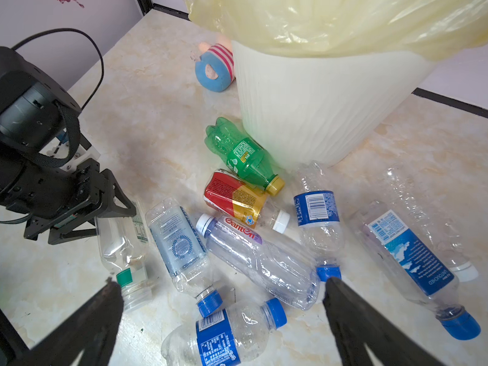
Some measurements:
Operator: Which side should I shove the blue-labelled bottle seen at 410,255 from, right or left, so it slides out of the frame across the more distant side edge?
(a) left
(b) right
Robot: (b)
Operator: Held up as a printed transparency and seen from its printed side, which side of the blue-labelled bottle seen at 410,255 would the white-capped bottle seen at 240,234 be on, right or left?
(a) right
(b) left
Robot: (b)
